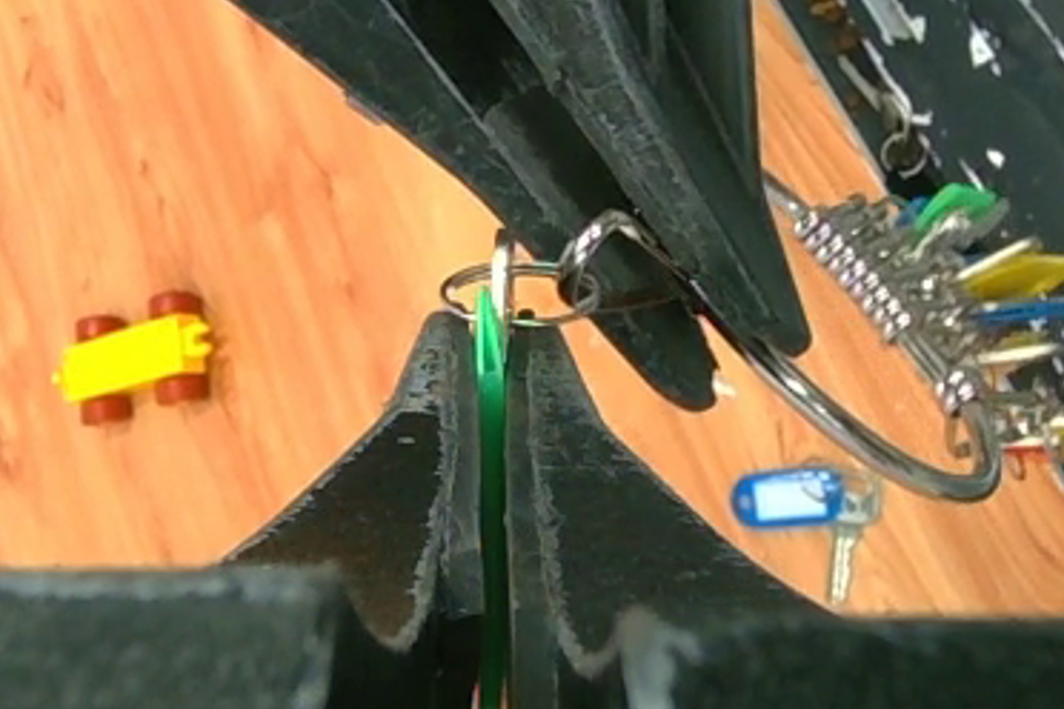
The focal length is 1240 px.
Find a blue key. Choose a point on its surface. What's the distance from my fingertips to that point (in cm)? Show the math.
Where the fingertips would meet: pixel (496, 340), depth ≈ 14.9 cm
Blue key: pixel (785, 498), depth ≈ 49.8 cm
Ahead = object depth - fingertip depth = 49.8 - 14.9 = 34.9 cm
Right of the fingertips ≈ 11.3 cm
Down from the fingertips ≈ 10.5 cm
Straight-line distance = sqrt(ahead^2 + right^2 + down^2) = sqrt(34.9^2 + 11.3^2 + 10.5^2) = 38.2 cm
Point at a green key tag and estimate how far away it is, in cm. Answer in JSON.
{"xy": [490, 327], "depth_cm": 13.4}
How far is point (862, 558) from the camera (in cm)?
48.5
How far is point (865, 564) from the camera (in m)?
0.483
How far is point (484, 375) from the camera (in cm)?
12.2
